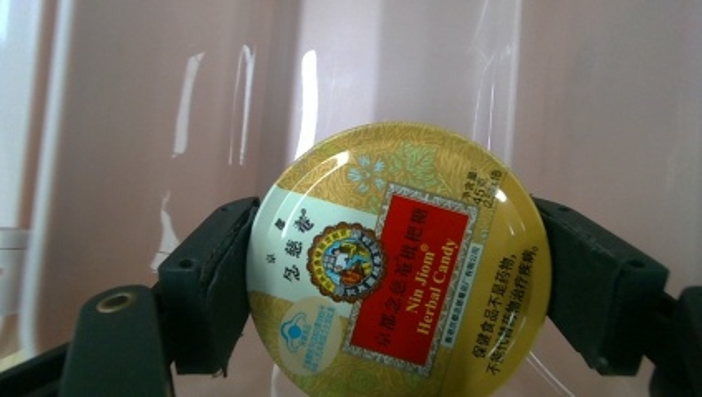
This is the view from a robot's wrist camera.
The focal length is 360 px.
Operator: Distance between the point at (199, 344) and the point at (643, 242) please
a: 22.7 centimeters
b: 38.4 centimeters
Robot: a
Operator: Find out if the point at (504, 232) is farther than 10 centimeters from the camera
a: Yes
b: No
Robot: b
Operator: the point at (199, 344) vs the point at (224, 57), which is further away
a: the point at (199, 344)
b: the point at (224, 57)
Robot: b
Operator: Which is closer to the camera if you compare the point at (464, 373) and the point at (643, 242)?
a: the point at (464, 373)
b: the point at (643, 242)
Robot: a
